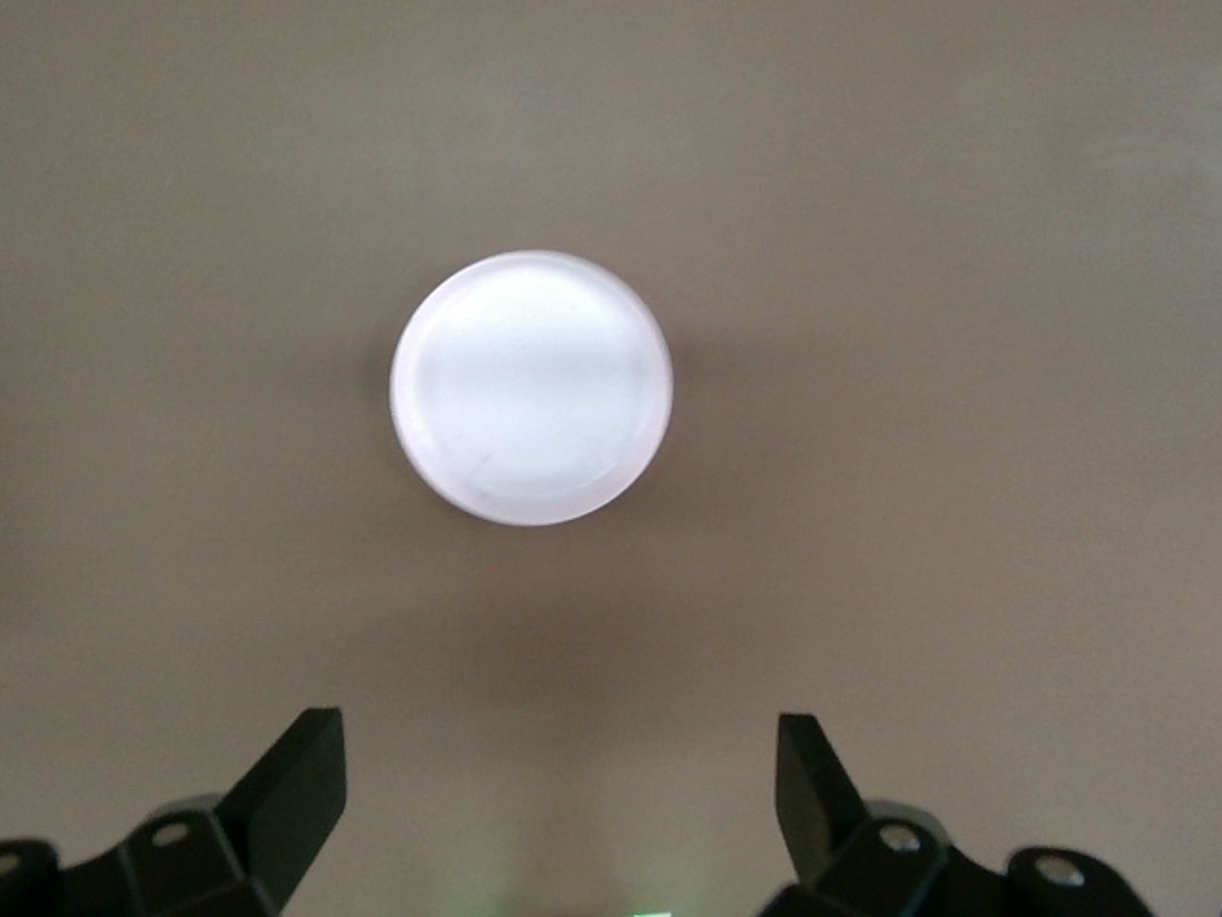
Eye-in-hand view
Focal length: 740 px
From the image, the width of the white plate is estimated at 19 cm.
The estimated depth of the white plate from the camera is 51 cm.
